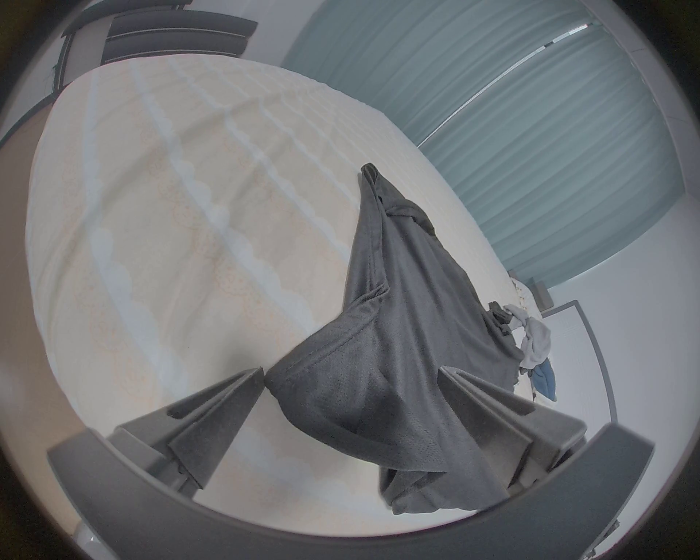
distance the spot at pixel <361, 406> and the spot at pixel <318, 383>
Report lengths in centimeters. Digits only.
3.4
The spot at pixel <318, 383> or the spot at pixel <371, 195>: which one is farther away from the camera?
spot at pixel <371, 195>
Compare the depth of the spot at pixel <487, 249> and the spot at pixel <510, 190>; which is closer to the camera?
spot at pixel <487, 249>
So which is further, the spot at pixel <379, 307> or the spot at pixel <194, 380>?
spot at pixel <379, 307>
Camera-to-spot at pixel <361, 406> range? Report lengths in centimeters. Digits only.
10.6
